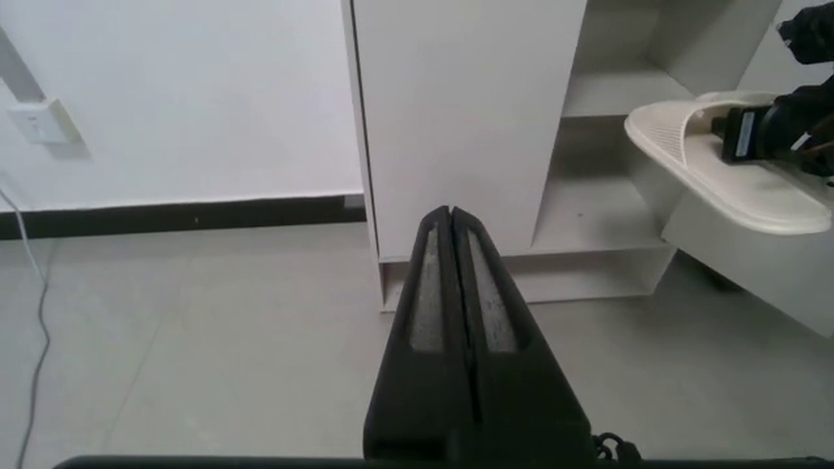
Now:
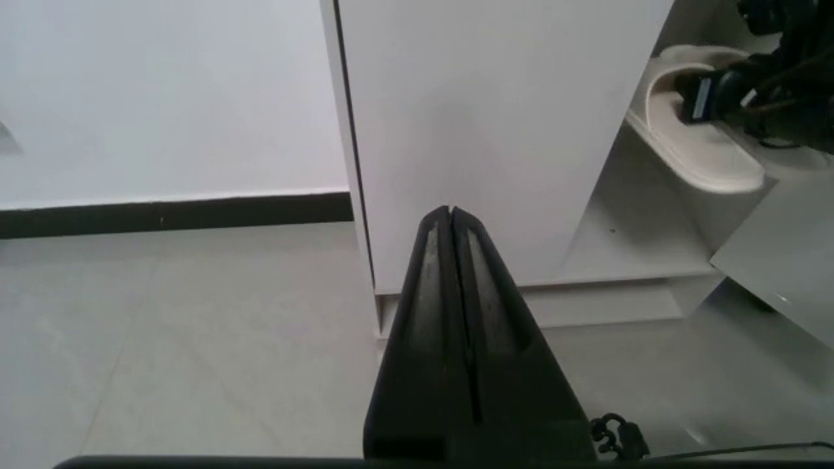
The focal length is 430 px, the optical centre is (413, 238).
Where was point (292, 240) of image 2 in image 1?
[308, 237]
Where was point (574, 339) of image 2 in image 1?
[547, 315]
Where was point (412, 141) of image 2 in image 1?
[411, 123]
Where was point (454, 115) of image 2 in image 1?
[441, 103]
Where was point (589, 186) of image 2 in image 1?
[548, 163]
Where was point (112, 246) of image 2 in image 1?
[153, 243]
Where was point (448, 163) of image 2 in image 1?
[438, 142]
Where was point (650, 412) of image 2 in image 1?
[620, 371]
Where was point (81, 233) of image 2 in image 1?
[127, 232]
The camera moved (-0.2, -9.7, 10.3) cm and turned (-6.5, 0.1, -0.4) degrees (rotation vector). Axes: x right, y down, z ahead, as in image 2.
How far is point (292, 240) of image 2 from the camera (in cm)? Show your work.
Same point in image 1: (308, 237)
Lens distortion: small
Corrected for the turn = (308, 237) rotated by (6.5, -0.1, 0.4) degrees = (307, 187)
Parallax in y = 187 - 240 = -53 px
Pixels from centre = 187 - 238 = -51 px
Depth = (focal length * move down - pixels from centre * move ahead) / parallax = (430 * (-9.7) - (-51) * 10.3) / (-53) = (-4171 - (-525.3)) / (-53) = -3645.7 / (-53) = 68.8 cm
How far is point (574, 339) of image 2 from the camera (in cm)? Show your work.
Same point in image 1: (547, 315)
Lens distortion: small
Corrected for the turn = (547, 315) rotated by (6.5, -0.1, 0.4) degrees = (544, 266)
Parallax in y = 266 - 339 = -73 px
Pixels from centre = 266 - 238 = 28 px
Depth = (focal length * move down - pixels from centre * move ahead) / parallax = (430 * (-9.7) - 28 * 10.3) / (-73) = (-4171 - 288.4) / (-73) = -4459.4 / (-73) = 61.1 cm
